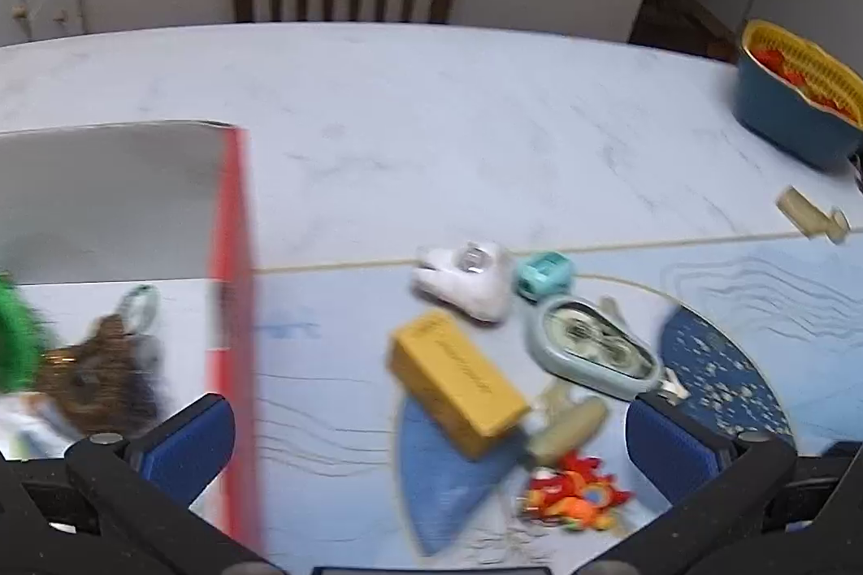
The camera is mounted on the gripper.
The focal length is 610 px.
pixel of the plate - Can't see any plate.
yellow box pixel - (459,383)
